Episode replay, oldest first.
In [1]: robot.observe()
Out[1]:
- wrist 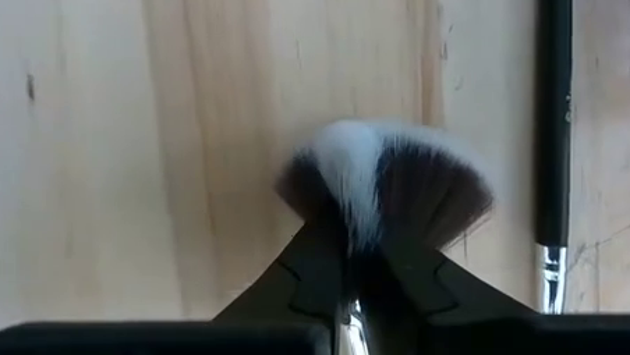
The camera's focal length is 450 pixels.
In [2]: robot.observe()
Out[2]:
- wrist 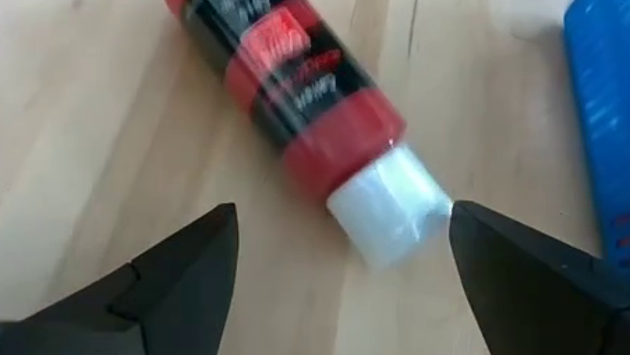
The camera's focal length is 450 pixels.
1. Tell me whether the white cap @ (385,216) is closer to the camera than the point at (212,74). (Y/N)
Y
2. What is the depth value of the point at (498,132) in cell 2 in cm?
16.5
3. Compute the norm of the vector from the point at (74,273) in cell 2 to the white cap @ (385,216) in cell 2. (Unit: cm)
7.5
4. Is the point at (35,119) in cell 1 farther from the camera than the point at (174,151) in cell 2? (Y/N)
N
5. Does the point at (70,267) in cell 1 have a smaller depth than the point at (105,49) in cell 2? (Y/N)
Y
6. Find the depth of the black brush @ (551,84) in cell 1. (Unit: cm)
11.7
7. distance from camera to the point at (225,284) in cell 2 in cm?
9.4
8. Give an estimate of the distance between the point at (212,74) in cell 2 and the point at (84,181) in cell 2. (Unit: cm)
4.9
